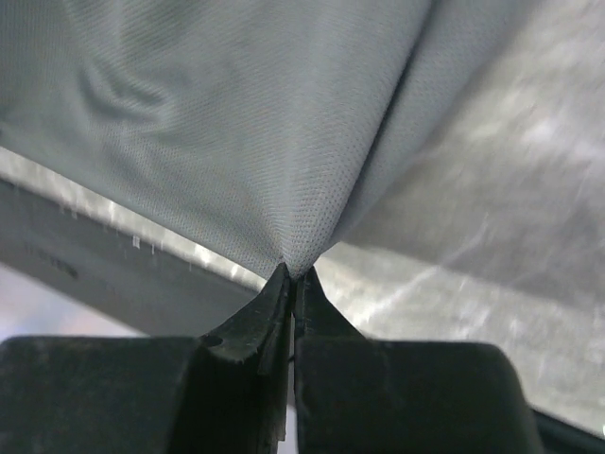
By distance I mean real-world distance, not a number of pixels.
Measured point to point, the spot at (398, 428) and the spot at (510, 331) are 0.159 metres apart.
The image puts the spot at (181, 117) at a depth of 0.159 metres.
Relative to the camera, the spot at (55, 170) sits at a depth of 0.218 metres.
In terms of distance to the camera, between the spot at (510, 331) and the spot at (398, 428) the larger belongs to the spot at (510, 331).
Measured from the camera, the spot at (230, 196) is 0.167 metres away.
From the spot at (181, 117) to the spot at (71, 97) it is 0.067 metres.
